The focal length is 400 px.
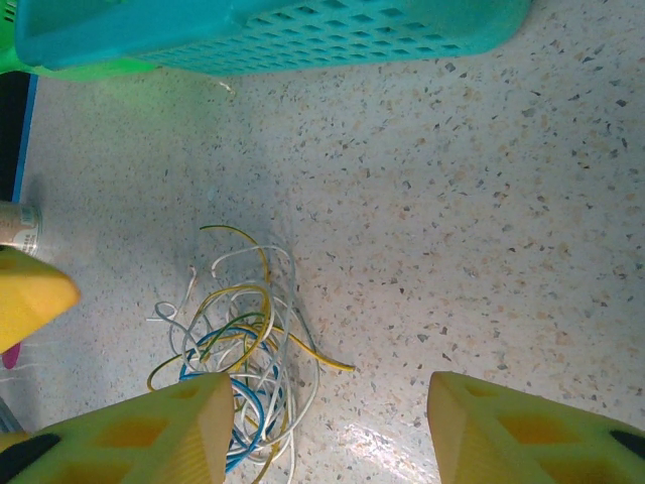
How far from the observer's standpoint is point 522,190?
14.3cm

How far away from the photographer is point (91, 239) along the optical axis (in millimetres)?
379

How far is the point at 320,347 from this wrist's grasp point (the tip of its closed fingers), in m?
0.102

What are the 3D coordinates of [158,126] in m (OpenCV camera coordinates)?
(-0.134, -0.097, 0.318)

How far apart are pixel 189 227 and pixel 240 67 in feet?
0.372

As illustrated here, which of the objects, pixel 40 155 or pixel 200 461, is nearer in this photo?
pixel 200 461

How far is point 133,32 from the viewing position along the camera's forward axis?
117mm

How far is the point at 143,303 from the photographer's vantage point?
0.306m

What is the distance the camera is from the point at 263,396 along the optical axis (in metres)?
0.213

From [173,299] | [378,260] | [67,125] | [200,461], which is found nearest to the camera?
[200,461]

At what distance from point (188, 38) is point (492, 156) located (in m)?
0.113

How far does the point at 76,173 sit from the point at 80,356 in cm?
19.4

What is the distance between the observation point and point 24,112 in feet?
1.987

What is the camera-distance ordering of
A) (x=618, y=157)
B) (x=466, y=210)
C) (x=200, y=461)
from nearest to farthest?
1. (x=200, y=461)
2. (x=618, y=157)
3. (x=466, y=210)

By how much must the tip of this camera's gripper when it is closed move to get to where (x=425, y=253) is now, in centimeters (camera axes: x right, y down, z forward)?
(4.1, -3.1, 7.1)

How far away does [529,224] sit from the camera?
0.140 metres

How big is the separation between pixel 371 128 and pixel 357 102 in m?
0.018

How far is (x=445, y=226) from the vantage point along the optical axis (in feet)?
0.525

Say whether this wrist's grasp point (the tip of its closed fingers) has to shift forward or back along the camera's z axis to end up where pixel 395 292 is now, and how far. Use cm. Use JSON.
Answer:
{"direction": "forward", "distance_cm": 7.8}

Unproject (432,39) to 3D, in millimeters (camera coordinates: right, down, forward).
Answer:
(38, -72, 136)

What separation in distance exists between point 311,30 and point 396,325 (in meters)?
0.119

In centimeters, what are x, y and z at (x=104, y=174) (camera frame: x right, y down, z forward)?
(-21.1, -6.8, 37.6)

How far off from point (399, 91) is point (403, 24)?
0.189 ft

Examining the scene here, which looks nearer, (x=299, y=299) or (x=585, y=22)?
(x=585, y=22)

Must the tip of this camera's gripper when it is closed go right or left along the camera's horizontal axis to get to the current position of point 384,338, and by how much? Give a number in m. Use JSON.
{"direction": "right", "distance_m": 0.025}

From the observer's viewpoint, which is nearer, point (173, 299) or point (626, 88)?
point (626, 88)

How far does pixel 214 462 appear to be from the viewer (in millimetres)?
81
